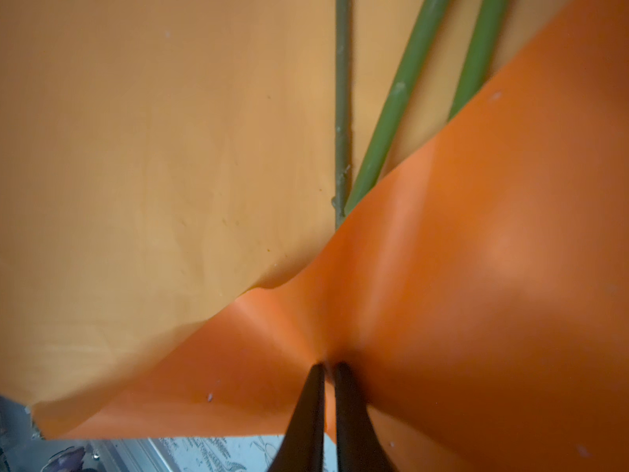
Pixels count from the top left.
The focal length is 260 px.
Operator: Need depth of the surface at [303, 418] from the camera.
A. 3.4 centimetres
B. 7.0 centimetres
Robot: B
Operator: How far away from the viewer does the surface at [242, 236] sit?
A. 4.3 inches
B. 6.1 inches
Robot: A
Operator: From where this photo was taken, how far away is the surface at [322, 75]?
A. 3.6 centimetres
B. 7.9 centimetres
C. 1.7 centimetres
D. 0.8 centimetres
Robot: B
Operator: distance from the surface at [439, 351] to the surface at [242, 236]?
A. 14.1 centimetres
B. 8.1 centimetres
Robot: B
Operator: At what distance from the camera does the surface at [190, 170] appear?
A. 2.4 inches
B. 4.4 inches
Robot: B
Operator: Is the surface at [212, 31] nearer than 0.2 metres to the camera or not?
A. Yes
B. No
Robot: A
